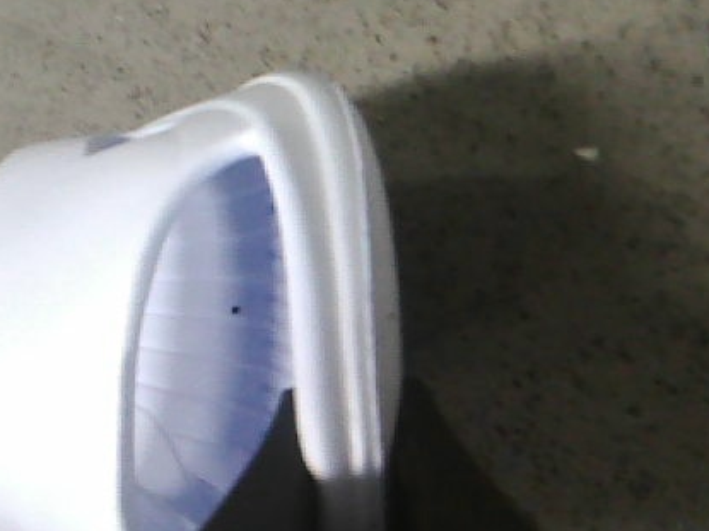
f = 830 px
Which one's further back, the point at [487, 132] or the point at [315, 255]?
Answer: point at [487, 132]
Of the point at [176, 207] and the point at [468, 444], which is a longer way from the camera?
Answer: point at [468, 444]
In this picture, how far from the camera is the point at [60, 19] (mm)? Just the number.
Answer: 359
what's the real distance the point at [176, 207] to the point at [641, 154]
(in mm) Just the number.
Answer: 96
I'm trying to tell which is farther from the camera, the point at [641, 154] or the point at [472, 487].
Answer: point at [641, 154]
